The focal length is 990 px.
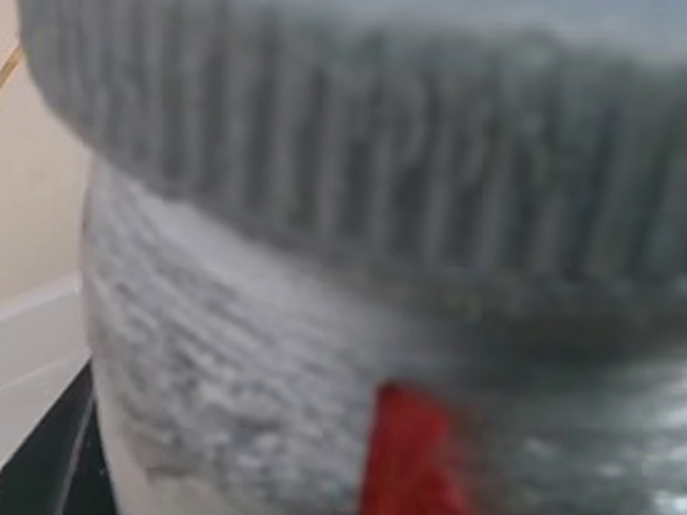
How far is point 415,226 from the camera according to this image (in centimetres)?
5.1

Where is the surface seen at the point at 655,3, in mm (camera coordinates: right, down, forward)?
(15, -12, 48)

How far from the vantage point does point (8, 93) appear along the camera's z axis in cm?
39.4

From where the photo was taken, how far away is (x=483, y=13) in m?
0.047

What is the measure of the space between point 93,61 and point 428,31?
20 millimetres

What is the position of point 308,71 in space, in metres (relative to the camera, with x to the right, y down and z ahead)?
(-0.002, -0.009, 0.049)

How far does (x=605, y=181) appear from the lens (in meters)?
0.049

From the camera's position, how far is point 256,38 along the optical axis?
0.049m

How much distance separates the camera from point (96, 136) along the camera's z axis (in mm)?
58

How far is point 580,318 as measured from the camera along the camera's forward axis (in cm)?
5.2

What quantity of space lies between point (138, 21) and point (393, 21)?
0.014m

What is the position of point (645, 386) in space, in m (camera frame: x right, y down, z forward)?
(0.017, 0.007, 0.055)

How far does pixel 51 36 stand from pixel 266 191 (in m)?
0.017

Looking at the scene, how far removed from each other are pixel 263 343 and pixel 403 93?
0.018 meters

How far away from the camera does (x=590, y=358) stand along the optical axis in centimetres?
5.4

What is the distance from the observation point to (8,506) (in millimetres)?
67
